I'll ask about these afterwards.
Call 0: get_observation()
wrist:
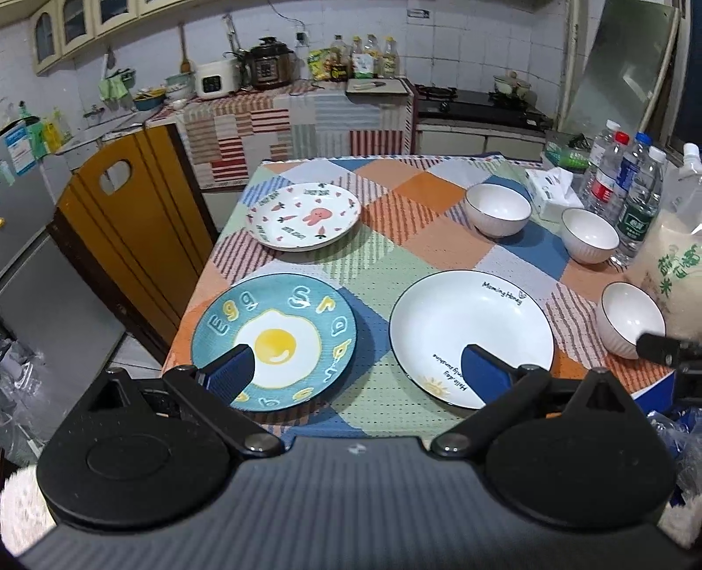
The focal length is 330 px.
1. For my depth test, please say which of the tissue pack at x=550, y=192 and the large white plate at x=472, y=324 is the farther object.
The tissue pack.
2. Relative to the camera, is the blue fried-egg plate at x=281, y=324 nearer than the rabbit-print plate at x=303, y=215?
Yes.
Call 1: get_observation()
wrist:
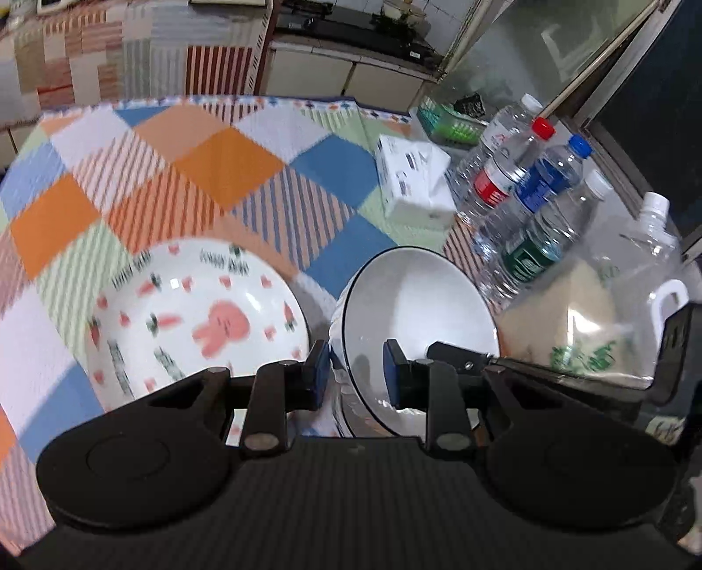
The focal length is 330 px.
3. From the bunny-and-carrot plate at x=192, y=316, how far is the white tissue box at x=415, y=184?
Approx. 316 mm.
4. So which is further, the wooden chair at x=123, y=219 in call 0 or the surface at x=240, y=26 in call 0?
The surface at x=240, y=26 in call 0.
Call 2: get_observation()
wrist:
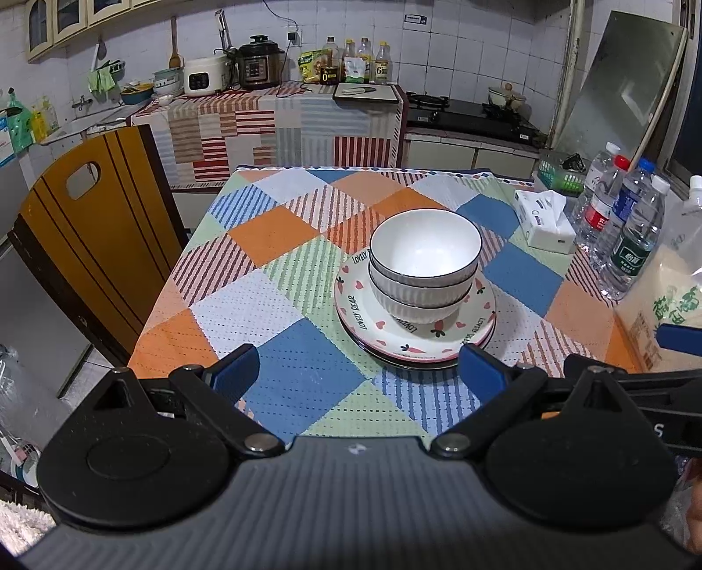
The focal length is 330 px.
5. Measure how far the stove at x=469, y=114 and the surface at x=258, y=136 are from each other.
Approx. 1012 mm.
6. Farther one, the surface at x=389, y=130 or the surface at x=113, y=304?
The surface at x=389, y=130.
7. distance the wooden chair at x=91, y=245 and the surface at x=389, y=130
Approx. 1245 mm.
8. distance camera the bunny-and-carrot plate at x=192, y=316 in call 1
Approx. 276 mm.
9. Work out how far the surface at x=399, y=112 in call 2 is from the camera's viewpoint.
Approx. 1301 mm.
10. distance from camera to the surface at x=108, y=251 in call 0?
Approx. 476 mm.
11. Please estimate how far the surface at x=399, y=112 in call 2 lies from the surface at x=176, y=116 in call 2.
Approx. 1043 mm.
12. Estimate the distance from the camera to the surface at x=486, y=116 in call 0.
Approx. 1391 mm.
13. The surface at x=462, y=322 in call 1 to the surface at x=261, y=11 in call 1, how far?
Approx. 1209 mm.
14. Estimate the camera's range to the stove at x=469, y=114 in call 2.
Approx. 1400 mm.
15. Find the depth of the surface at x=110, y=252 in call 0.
Approx. 481 mm.
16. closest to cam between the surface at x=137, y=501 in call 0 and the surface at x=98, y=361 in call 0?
The surface at x=137, y=501 in call 0.
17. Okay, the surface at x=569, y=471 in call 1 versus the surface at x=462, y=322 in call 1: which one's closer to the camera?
The surface at x=569, y=471 in call 1.
